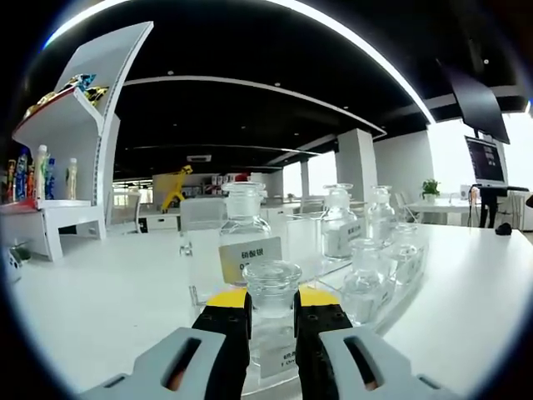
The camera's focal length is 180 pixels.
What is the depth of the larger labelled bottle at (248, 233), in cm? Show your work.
Actual span: about 4.0 cm
Opposite edges: (220, 233), (271, 233)
Span in the image = 271 - 220 = 51 px
Distance from the camera = focal length * actual span / span in the image = 180 * 4.0 / 51 = 14.1 cm
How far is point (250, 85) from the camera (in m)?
2.354
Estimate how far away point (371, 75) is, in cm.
199.2
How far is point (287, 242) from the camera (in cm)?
57.1
